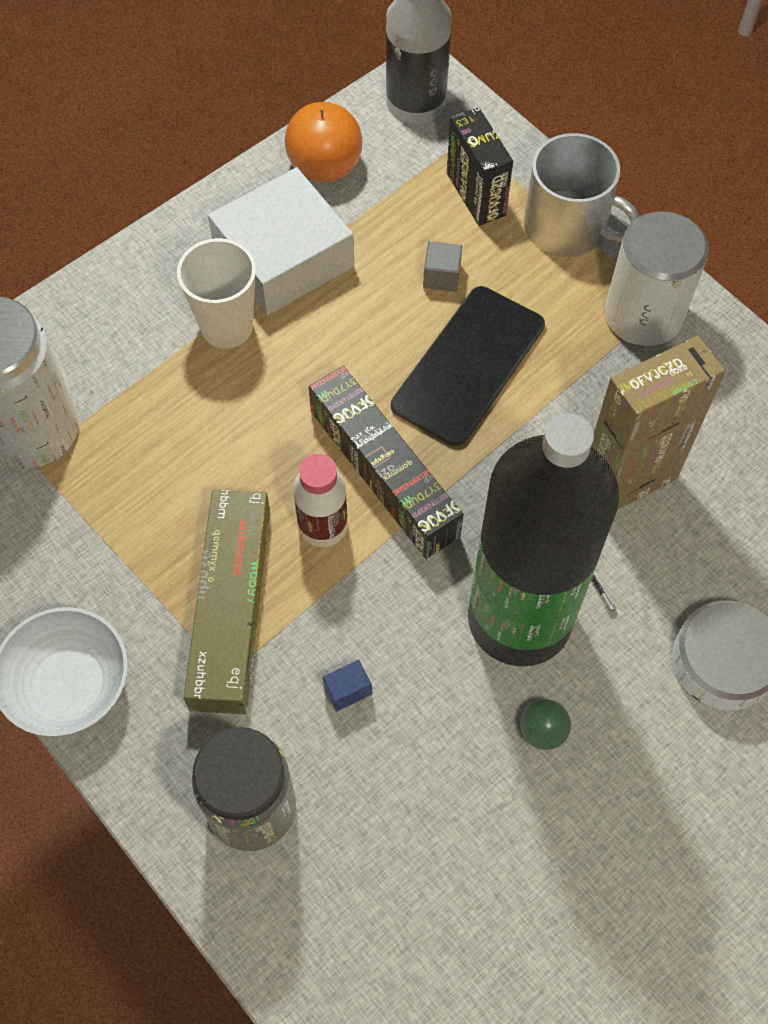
**Question:** Need to know if the can at 655,278 is further from the camera than the surface at 729,282.
**Answer:** no

**Question:** Can you see whether the block at 347,685 or the surface at 259,201 is farther from the camera?
**Answer:** the surface at 259,201

**Question:** Along the viewing direction, how far away is the surface at 592,599? I need it in cm. A rough figure will do. Say it as you would aloud.
**Answer:** one hundred nine centimetres

**Question:** How far is the box at 385,462 from where the picture was taken? I need it in cm. A rough figure will do. Say it as you would aloud.
**Answer:** one hundred nine centimetres

**Question:** How distant is the can at 655,278 from the block at 347,685? I need it in cm. A rough figure will do. Say it as you would aloud.
**Answer:** forty-three centimetres

**Question:** How far is the surface at 349,414 from the box at 385,462? I need it in cm. A rough figure will do. Say it as you would aloud.
**Answer:** six centimetres

**Question:** What's the z-distance of the surface at 763,681 from the camera? I need it in cm. A rough figure will do. Say it as you would aloud.
**Answer:** one hundred two centimetres

**Question:** Find the real distance, not the image one, between the surface at 31,684 and the surface at 729,282. I need it in cm. A rough figure will do. Say it as you would aloud.
**Answer:** one hundred sixty-seven centimetres

